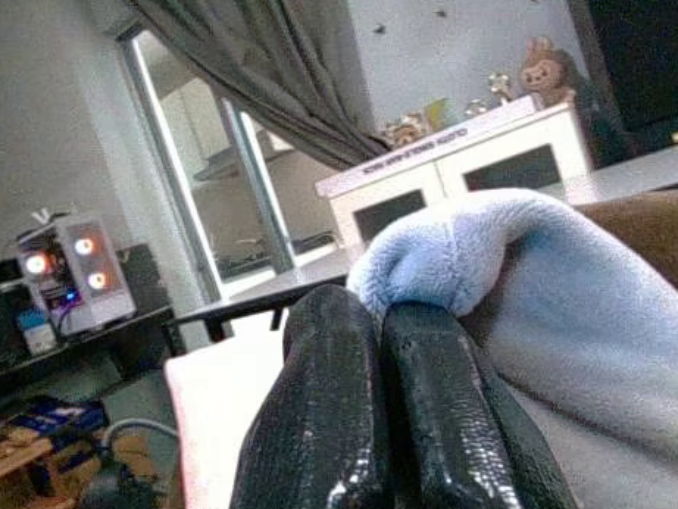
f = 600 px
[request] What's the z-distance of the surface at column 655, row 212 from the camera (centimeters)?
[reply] Looks like 62.4 cm.
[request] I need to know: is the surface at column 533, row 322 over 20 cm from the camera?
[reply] no
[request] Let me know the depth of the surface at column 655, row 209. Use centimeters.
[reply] 62.9 cm or so.
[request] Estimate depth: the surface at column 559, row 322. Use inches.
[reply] 3.9 in, roughly.
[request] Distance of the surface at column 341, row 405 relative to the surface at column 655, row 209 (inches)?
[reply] My estimate is 26.0 in.
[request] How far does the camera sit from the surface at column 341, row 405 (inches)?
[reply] Approximately 2.5 in.
